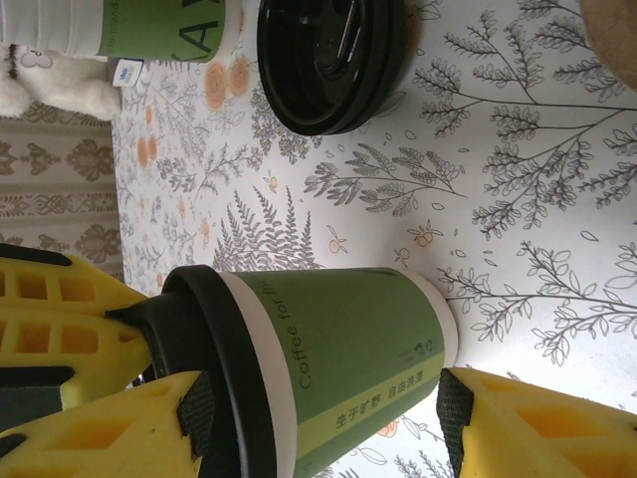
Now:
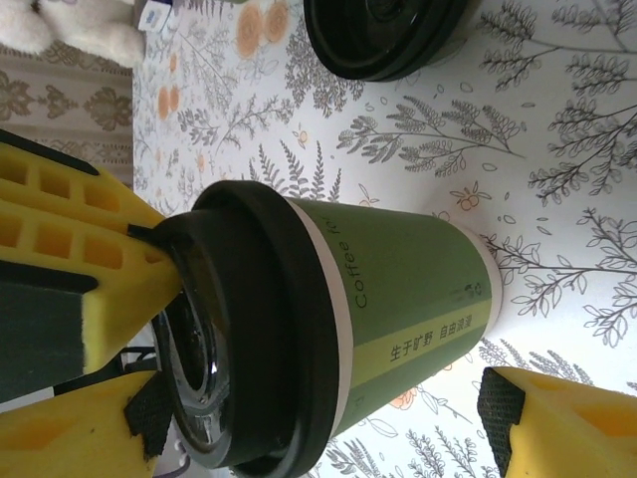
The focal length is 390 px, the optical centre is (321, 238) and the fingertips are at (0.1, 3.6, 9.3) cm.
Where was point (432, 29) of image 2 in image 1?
[371, 90]
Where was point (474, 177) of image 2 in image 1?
[426, 216]
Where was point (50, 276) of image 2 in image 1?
[30, 373]
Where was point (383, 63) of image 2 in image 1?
[334, 119]
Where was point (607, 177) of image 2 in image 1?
[536, 213]
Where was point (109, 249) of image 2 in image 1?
[86, 334]
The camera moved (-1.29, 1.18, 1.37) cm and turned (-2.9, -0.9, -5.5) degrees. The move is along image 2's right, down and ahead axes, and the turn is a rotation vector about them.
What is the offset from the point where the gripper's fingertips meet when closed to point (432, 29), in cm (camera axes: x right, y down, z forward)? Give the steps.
In image 1: (371, 90)
Lens distortion: small
With the camera's turn undone = (371, 90) rotated by (2.9, 0.9, 5.5) degrees = (394, 73)
Shift in y = 73 − 29 = 44 px
Pixels from centre = 73 − 238 = -165 px
Depth = (focal length × move down − pixels from centre × move ahead) / shift = (390 × 1.18 − (-165) × 1.37) / 44 = (460.2 − (-226.05)) / 44 = 686.25 / 44 = 15.6 cm
Right of the camera ≈ 4.5 cm
Down from the camera ≈ -8.5 cm
From the fingertips = (right, down, depth) − fingertips = (4.5, -8.5, 15.6) − (0.1, 3.6, 9.3) = (4.4, -12.1, 6.3) cm
If I closed now, would that point be between the fingertips? no
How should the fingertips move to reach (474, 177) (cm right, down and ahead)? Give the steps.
In image 1: (426, 216)
Lens distortion: small
With the camera's turn undone = (426, 216) rotated by (2.9, 0.9, 5.5) degrees = (436, 207)
Shift in x = 436 − 474 = -38 px
Pixels from centre = 436 − 321 = 115 px
Depth = (focal length × move right − pixels from centre × move ahead) / shift = (390 × (-1.29) − 115 × 1.37) / (-38) = (-503.1 − 157.55) / (-38) = -660.65 / (-38) = 17.4 cm
Right of the camera = (x − centre x) × depth / focal length = (474 − 321) × 17.4 / 390 = 6.8 cm
Down from the camera = (y − centre y) × depth / focal length = (177 − 238) × 17.4 / 390 = -2.7 cm
From the fingertips = (right, down, depth) − fingertips = (6.8, -2.7, 17.4) − (0.1, 3.6, 9.3) = (6.7, -6.3, 8.1) cm
If I closed now, would that point be between the fingertips? no
